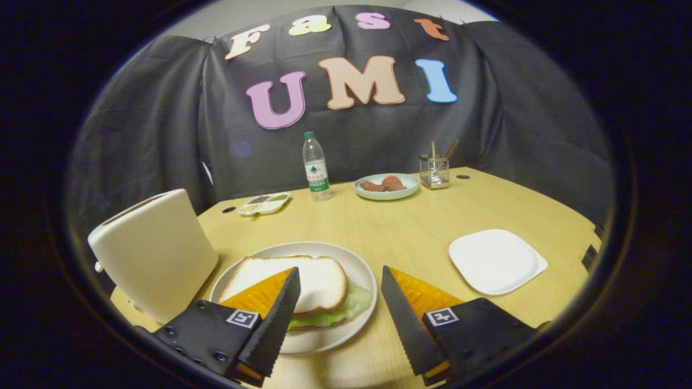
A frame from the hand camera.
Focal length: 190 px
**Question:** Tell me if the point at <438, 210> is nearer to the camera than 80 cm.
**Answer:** yes

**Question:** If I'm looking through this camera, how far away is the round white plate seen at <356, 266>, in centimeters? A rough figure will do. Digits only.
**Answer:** 23

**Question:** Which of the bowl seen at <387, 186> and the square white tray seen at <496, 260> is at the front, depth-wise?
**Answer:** square white tray

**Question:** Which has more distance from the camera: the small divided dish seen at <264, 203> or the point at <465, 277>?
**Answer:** small divided dish seen at <264, 203>

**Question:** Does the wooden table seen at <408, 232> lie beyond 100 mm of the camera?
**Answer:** yes

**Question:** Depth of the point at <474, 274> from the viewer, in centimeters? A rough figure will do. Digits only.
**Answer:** 18

